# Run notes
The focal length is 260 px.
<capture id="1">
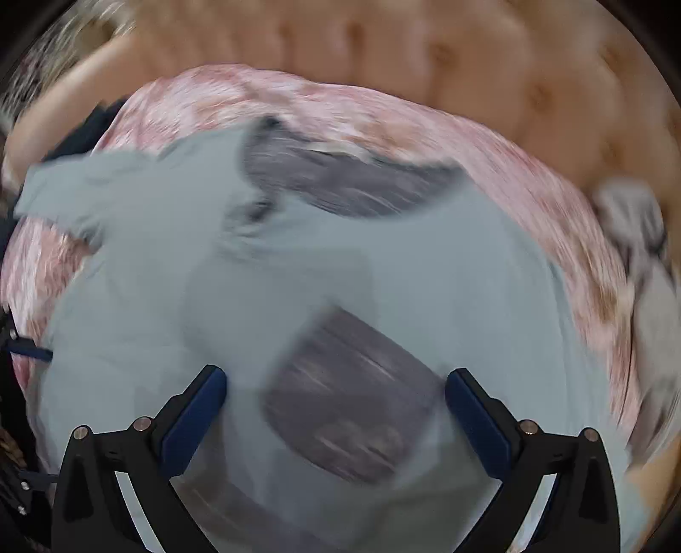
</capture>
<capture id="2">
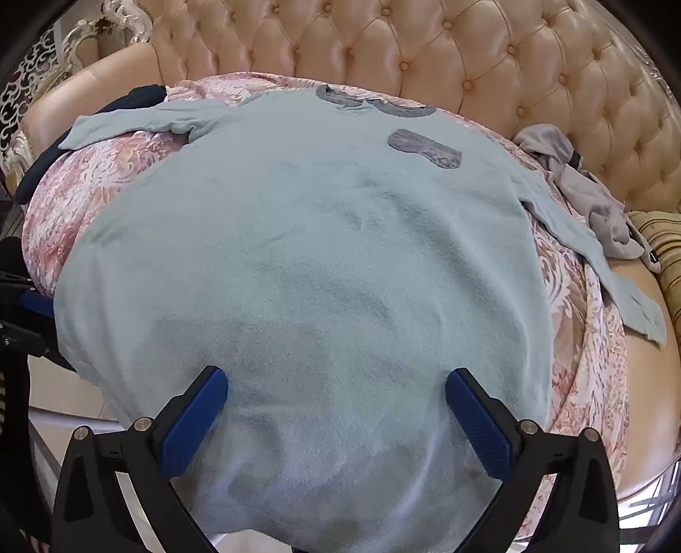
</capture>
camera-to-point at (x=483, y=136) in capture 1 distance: 226 mm.
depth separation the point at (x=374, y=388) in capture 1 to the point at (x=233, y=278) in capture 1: 21 mm.
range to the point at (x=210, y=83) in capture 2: 360 mm.
